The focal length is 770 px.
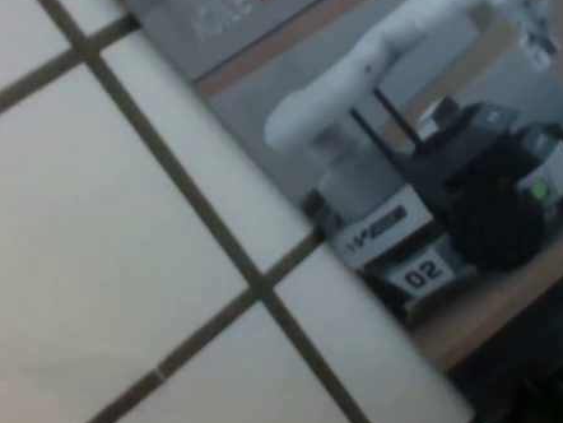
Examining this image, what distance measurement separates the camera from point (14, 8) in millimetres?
109

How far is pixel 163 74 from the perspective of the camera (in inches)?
4.67

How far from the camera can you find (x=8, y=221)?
105 millimetres

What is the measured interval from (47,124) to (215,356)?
0.138 ft

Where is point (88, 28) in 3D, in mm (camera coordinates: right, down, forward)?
(-28, -27, 114)

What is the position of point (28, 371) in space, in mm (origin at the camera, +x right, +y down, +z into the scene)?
(-34, 22, 104)

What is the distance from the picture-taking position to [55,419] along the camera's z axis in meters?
0.10

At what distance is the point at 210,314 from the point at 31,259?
0.091ft

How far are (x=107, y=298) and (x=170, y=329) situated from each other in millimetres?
11

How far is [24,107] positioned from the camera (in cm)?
10.8

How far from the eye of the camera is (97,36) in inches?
4.50

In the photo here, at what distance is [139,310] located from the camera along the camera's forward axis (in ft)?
0.37

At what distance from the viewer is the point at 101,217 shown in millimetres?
111

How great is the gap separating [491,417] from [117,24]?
0.09m

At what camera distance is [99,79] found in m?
0.11

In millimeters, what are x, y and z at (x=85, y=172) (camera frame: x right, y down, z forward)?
(-28, -6, 111)
